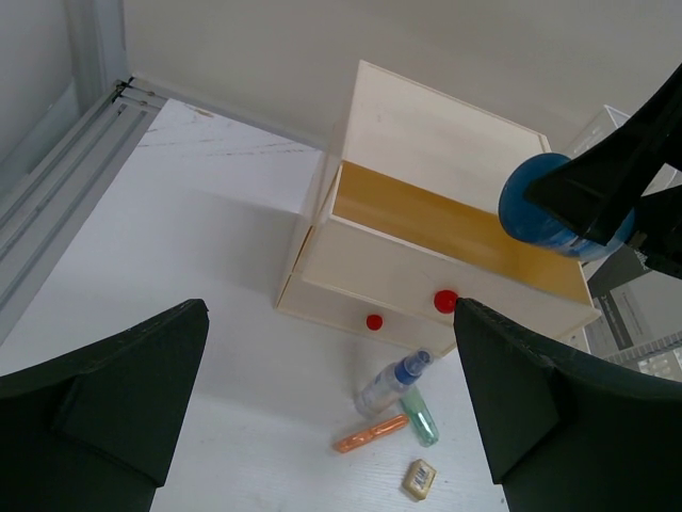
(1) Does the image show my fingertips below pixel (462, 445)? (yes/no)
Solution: No.
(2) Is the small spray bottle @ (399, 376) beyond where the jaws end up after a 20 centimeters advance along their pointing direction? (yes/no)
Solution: No.
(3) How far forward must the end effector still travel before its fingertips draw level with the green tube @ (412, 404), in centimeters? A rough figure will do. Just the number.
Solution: 9
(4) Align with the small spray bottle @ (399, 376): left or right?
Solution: right
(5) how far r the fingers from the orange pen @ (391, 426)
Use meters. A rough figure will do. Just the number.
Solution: 0.33
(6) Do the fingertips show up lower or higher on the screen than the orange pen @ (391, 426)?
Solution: Higher.
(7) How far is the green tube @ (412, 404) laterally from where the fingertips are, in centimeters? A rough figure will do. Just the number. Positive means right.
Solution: 8
